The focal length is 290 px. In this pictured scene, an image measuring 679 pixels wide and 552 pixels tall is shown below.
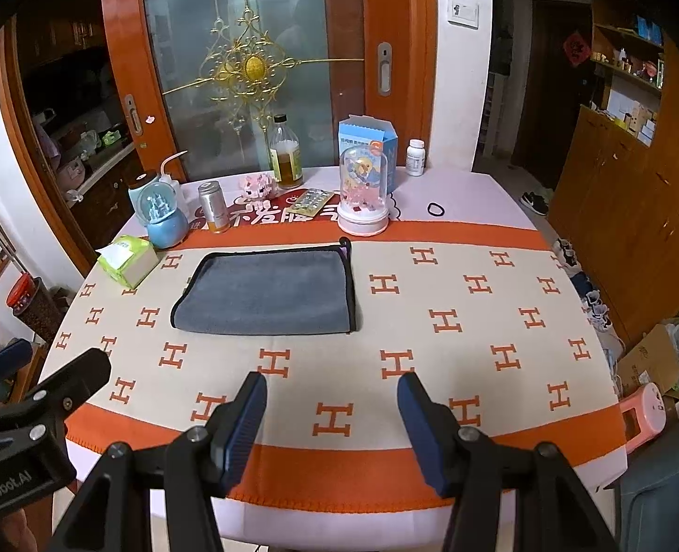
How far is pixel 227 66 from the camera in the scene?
609 millimetres

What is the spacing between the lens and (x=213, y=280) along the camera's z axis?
488mm

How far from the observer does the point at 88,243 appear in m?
1.069

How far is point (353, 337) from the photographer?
0.409 metres

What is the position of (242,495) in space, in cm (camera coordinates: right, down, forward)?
(-11.5, 25.6, 25.1)

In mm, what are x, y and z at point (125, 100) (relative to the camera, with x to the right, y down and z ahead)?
(-697, -612, 617)

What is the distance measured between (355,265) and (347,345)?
0.164 metres

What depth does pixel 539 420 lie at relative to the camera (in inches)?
11.60

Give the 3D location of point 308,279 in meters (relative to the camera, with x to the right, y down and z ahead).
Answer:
(-0.052, 0.006, 0.480)

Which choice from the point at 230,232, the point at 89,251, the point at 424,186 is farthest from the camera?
the point at 89,251

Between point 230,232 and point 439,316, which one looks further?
point 230,232

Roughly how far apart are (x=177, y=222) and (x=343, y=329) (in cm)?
45.0

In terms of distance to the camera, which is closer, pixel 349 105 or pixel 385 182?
pixel 385 182

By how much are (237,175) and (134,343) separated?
1.980 feet

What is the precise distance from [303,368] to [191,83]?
85.5 centimetres

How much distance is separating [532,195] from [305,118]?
7.315ft

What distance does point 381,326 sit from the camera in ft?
1.382

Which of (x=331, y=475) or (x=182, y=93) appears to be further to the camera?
(x=182, y=93)

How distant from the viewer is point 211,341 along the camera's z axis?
407mm

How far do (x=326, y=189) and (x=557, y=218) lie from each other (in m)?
2.072

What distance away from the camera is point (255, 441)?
302 mm

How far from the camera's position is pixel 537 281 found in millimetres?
477

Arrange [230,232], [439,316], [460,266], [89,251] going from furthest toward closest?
[89,251], [230,232], [460,266], [439,316]
